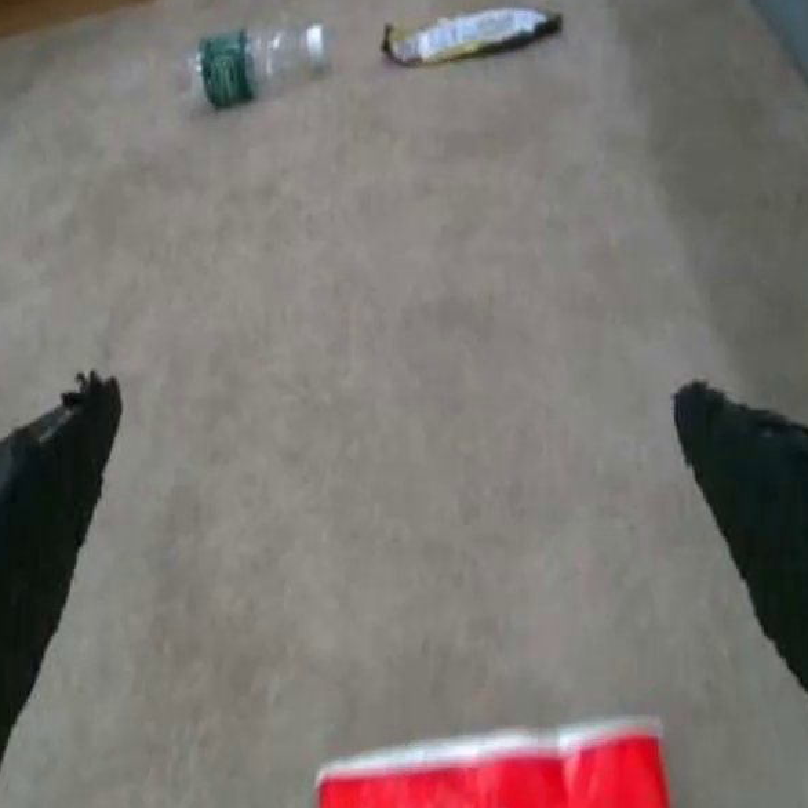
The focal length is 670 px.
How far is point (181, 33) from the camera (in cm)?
100.0
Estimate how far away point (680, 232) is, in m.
0.52
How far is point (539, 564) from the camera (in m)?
0.39
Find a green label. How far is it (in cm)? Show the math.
Pixel: (226, 61)
Opposite edges: (201, 75), (251, 65)
Span in the image = sqrt((251 - 201)**2 + (75 - 65)**2) = 51 px
True span ~ 6.0 cm
Distance = focal length * true span / span in the image = 670 * 6.0 / 51 = 78.8 cm
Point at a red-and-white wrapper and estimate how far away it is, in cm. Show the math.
Pixel: (581, 781)
Opposite edges: (317, 779), (663, 779)
Span in the image = 663 - 317 = 346 px
True span ~ 16.1 cm
Distance = focal length * true span / span in the image = 670 * 16.1 / 346 = 31.2 cm
